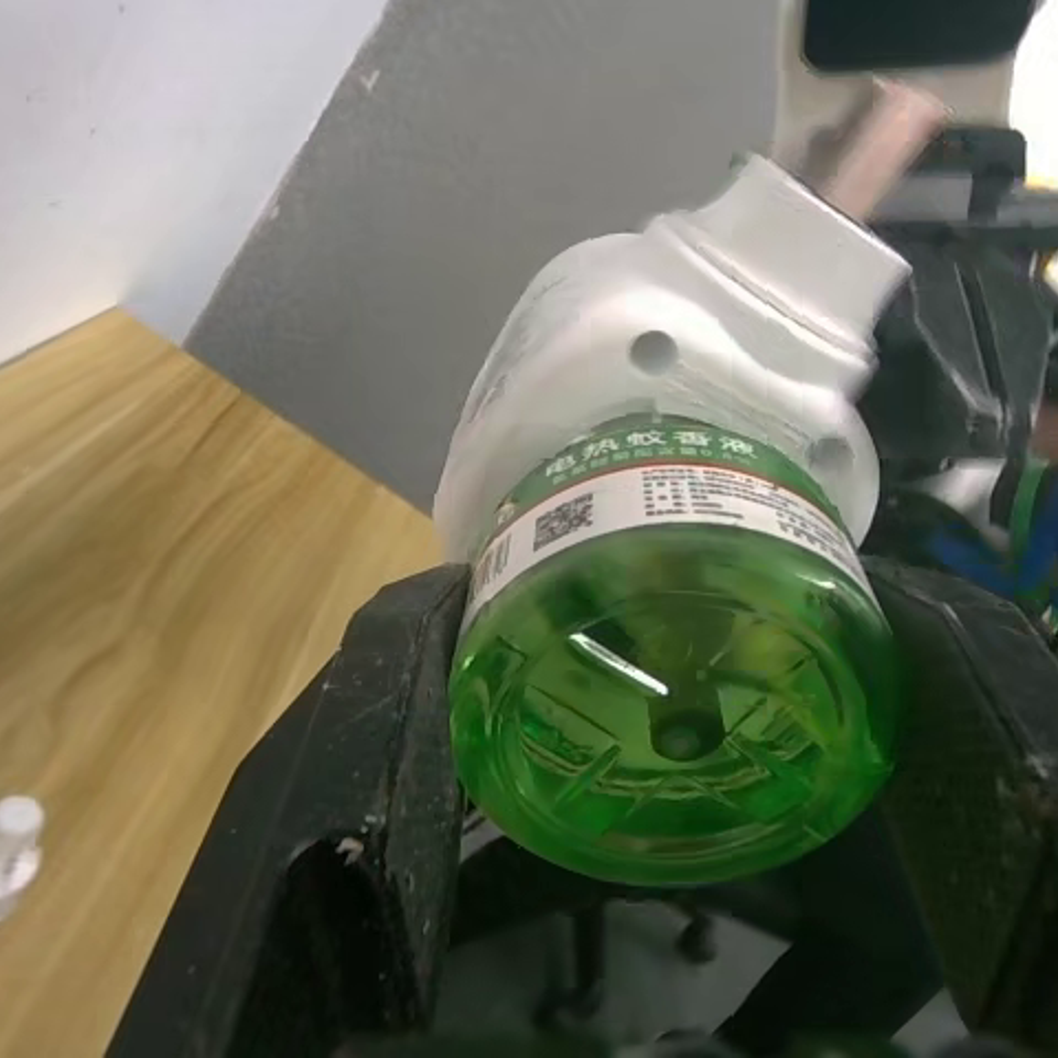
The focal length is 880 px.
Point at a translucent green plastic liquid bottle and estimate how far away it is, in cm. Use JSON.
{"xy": [671, 688], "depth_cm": 8.0}
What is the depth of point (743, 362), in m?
0.110
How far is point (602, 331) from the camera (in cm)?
10.4
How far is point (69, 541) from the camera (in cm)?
37.2
